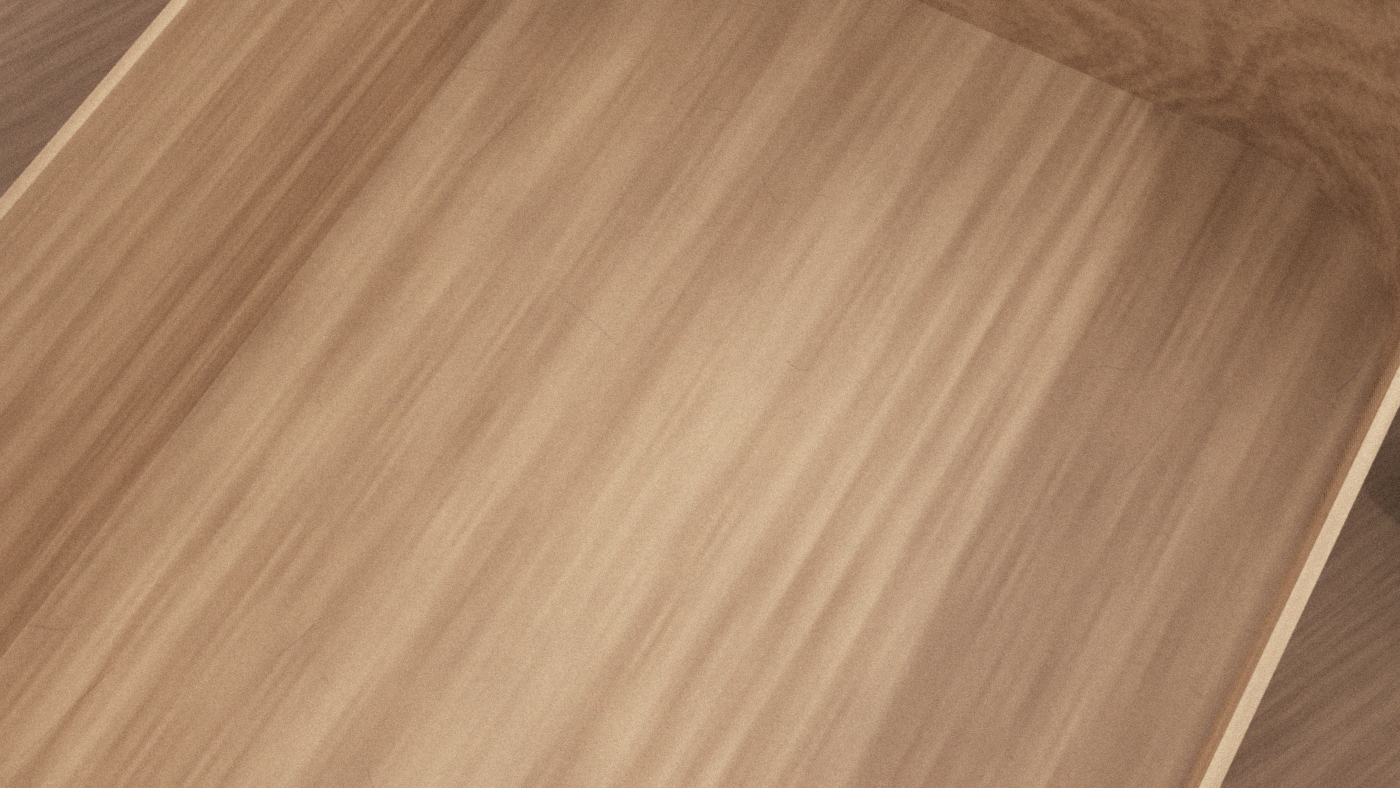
Q: What's the range from the camera to the surface at (814, 163)?
A: The depth is 426 mm.
Q: What's the range from the camera to the surface at (1339, 616)?
A: The depth is 387 mm.
Q: What's the range from the camera to the surface at (447, 318)?
A: The depth is 408 mm.
Q: What's the range from the camera to the surface at (769, 391)?
A: The depth is 402 mm.
Q: What's the range from the camera to the surface at (358, 638)?
A: The depth is 378 mm.
Q: What's the range from the camera to the surface at (1205, 532)?
A: The depth is 391 mm.
